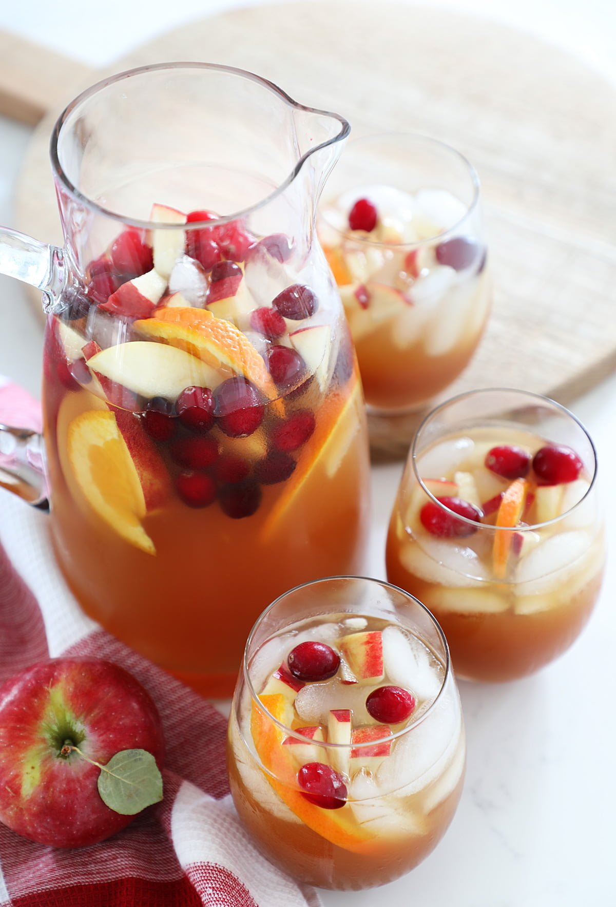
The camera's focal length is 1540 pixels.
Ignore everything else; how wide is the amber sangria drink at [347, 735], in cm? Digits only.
8.7
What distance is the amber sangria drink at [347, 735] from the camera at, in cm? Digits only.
57.3
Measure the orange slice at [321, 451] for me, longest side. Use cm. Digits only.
7.4
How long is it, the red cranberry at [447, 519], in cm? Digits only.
2.5
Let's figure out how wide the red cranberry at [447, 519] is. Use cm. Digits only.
1.7
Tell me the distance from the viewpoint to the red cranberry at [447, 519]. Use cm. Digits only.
62.2
